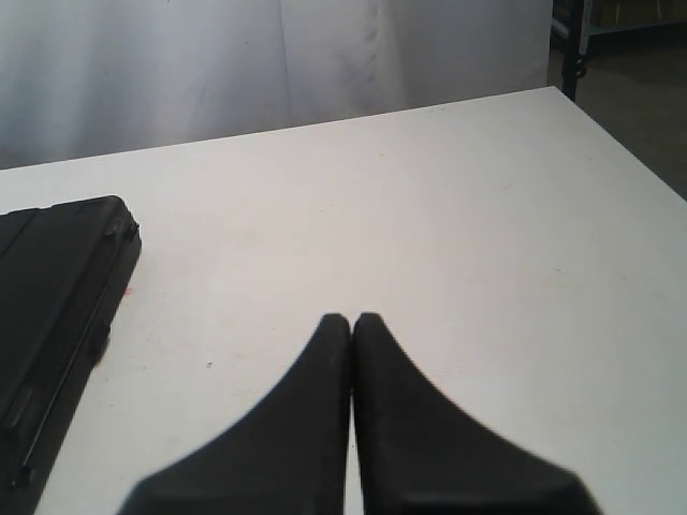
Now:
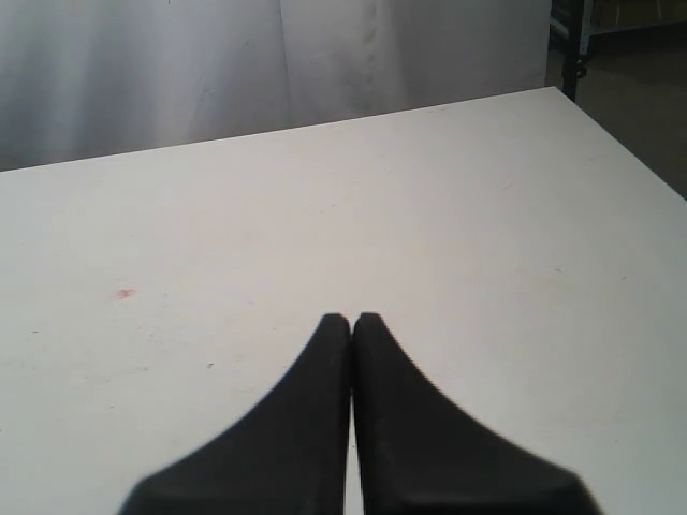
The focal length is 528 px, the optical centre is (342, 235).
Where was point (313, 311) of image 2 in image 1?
[313, 311]
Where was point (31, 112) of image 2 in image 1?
[30, 111]
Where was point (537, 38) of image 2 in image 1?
[537, 37]
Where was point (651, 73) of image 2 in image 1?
[650, 73]
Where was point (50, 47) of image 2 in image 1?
[50, 46]
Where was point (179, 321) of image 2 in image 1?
[178, 320]
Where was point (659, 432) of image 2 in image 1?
[661, 432]
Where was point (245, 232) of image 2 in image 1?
[244, 231]
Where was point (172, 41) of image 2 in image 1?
[171, 40]
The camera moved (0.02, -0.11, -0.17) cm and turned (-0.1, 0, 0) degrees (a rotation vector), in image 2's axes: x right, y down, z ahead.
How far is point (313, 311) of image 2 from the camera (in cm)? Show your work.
Match in image 1: (313, 311)
Lens distortion: small
Without the rotation = (313, 311) rotated by (0.1, 0, 0) degrees = (313, 310)
Disparity in y = 310 − 311 = -1 px, too small to triangulate
Estimated depth ≈ 38.9 cm
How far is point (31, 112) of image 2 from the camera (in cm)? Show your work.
Match in image 1: (30, 111)
Lens distortion: small
Without the rotation = (30, 111) rotated by (0.1, 0, 0) degrees = (30, 110)
Disparity in y = 110 − 112 = -2 px, too small to triangulate
Estimated depth ≈ 81.8 cm
